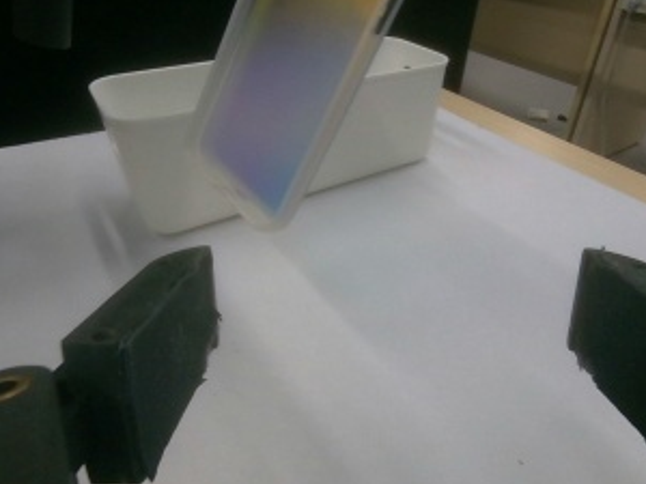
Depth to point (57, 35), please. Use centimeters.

23.0

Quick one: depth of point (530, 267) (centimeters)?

32.1

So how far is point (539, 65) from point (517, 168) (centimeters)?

151.5

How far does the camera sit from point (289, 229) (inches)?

14.2

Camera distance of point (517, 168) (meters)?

0.435

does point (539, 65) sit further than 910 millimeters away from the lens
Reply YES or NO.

YES.

